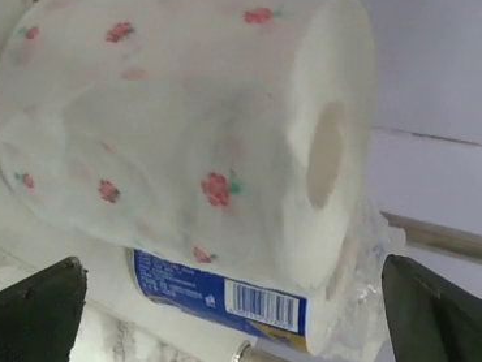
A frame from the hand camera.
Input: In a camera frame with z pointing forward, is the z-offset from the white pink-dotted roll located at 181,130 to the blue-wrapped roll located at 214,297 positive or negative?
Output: positive
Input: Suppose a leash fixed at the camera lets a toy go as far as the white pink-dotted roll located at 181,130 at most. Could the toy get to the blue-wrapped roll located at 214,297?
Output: no
